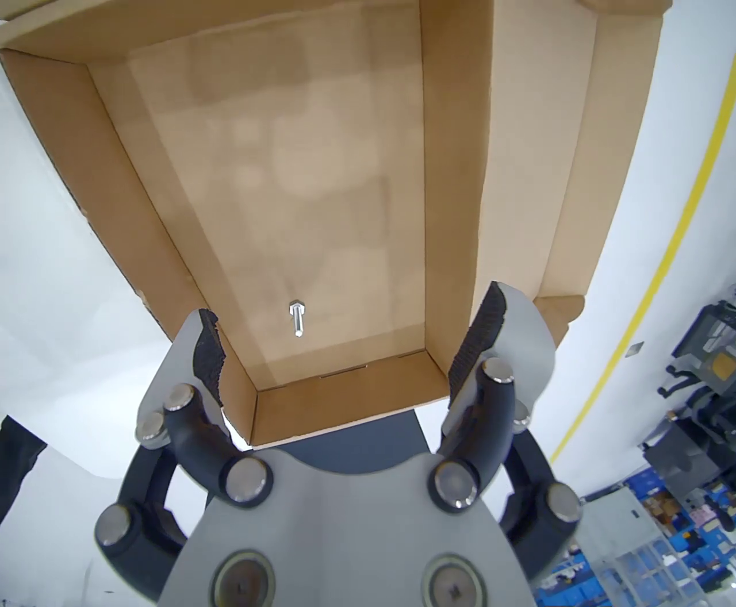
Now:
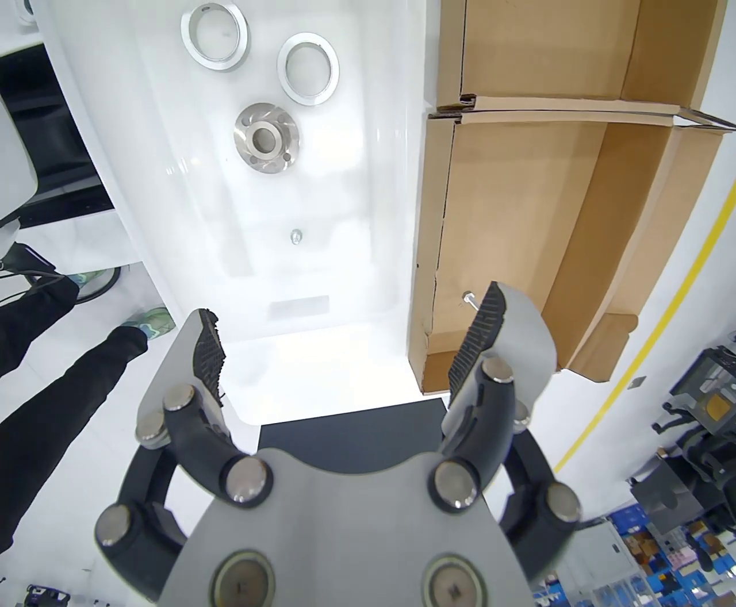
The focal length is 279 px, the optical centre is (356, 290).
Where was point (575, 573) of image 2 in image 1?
[597, 543]
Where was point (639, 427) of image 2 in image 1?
[644, 393]
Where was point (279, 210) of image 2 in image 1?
out of view
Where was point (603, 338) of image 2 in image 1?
hidden
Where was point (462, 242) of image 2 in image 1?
[244, 235]
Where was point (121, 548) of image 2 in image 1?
on the gripper
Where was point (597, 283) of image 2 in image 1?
[463, 271]
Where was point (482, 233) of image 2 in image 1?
[271, 217]
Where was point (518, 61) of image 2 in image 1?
out of view
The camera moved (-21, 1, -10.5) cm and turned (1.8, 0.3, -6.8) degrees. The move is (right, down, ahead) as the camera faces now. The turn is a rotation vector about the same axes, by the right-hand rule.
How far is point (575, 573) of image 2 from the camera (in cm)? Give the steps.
In image 1: (597, 543)
Lens distortion: too large to triangulate
Depth ≈ 360.1 cm
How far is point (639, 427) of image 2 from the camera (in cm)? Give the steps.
In image 1: (644, 393)
Lens distortion: too large to triangulate
Depth ≈ 227.4 cm
